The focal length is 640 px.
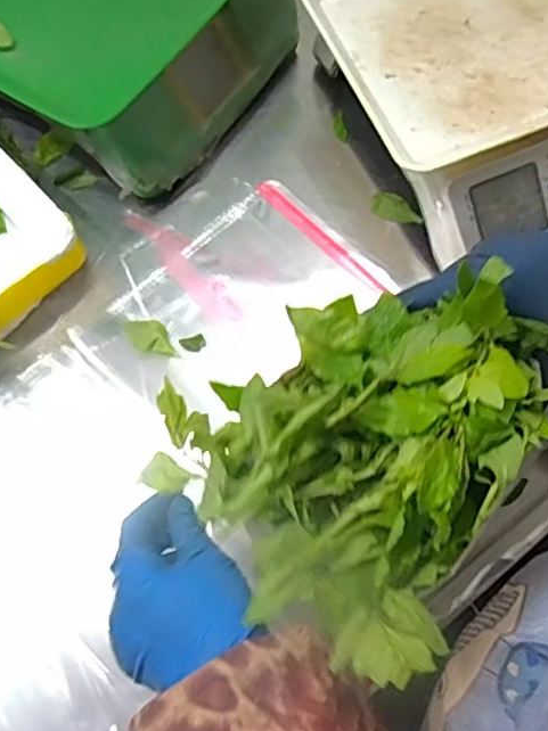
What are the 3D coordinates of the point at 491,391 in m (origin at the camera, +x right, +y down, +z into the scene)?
(0.096, 0.012, 0.281)

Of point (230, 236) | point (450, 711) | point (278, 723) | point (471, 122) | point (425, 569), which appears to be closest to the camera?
point (278, 723)

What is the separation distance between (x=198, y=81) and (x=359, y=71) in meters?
0.143

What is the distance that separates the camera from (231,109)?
1.916 feet

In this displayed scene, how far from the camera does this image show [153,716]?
10.60 inches

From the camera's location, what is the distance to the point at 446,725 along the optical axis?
1.140ft

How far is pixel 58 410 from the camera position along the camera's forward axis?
0.502 meters

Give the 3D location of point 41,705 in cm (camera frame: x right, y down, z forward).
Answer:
(-15.7, 23.1, 42.8)

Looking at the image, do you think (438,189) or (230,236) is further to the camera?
(230,236)

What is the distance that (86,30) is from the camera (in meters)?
0.531

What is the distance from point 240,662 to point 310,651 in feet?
0.108

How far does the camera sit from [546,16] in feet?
1.741

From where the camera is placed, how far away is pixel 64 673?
16.95 inches

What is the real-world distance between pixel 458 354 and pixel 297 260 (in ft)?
0.888

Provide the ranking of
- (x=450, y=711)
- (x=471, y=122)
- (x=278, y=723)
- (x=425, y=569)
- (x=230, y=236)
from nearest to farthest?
(x=278, y=723) < (x=425, y=569) < (x=450, y=711) < (x=471, y=122) < (x=230, y=236)

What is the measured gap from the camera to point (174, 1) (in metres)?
0.550

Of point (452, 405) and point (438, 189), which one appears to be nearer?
point (452, 405)

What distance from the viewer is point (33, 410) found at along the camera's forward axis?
0.501m

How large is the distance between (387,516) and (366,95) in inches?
13.21

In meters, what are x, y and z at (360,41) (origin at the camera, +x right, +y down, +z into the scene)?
(0.070, -0.258, 0.519)

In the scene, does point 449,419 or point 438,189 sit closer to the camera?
point 449,419

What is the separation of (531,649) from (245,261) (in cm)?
36.2

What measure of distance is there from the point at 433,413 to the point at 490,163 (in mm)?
280
